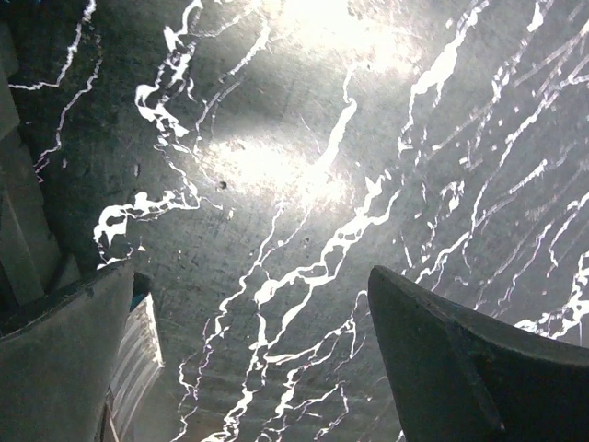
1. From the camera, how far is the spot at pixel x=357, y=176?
23.3 cm
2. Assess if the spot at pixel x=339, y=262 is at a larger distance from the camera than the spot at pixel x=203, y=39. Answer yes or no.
yes
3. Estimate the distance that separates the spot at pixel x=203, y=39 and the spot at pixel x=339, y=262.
15.5 cm
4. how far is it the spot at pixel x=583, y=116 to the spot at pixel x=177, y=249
25.0 cm
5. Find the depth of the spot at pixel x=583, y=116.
24.8 cm
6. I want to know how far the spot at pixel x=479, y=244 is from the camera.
28.0 cm
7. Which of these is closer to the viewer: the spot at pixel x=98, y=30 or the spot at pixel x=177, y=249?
the spot at pixel x=98, y=30
